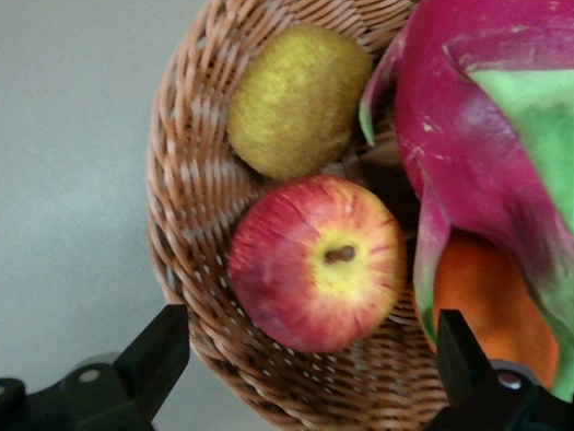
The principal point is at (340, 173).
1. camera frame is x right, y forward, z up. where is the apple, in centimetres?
(-0.8, 15.8, -3.4)
